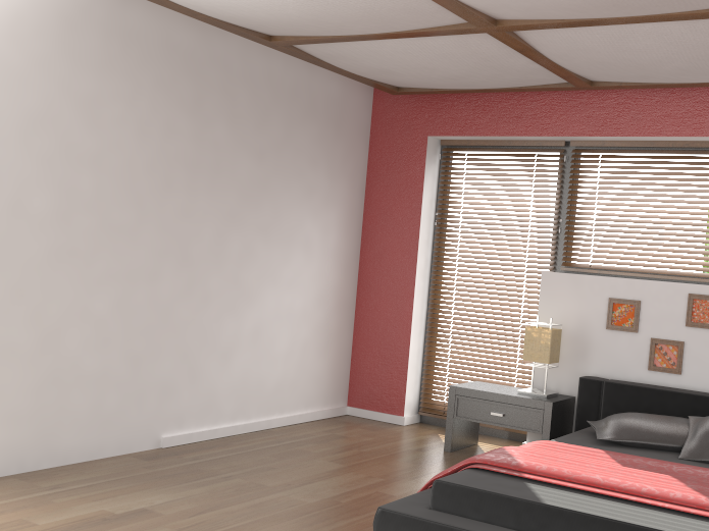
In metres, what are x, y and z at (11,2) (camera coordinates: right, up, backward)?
(-1.57, 1.21, -4.24)

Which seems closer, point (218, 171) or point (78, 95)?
point (78, 95)

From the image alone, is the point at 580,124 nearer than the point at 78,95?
No

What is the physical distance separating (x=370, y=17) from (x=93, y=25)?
142 centimetres

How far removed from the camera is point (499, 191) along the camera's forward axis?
6.37 m

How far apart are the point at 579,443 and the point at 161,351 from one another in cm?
238

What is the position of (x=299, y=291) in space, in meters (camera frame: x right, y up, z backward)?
(-0.38, -0.18, -6.22)

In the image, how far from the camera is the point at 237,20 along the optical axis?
15.6 ft

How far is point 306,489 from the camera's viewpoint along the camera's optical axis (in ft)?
14.9

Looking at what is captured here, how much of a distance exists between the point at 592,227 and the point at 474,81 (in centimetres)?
131

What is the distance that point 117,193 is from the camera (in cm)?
484

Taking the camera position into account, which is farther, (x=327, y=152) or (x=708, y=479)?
(x=327, y=152)

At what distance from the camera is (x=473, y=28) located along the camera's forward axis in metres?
4.44

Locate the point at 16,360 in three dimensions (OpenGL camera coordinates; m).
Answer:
(-1.62, -0.46, -4.41)

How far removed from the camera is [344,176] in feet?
21.5

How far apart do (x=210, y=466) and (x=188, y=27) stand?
245 cm

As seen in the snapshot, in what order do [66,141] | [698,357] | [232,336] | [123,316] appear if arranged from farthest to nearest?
[232,336] > [698,357] > [123,316] > [66,141]

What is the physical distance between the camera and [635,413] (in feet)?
16.1

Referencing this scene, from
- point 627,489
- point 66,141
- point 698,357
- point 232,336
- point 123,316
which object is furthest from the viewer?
point 232,336

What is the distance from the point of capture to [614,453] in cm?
434

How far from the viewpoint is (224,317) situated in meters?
5.61

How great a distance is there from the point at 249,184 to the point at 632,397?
2685 mm

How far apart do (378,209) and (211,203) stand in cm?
165
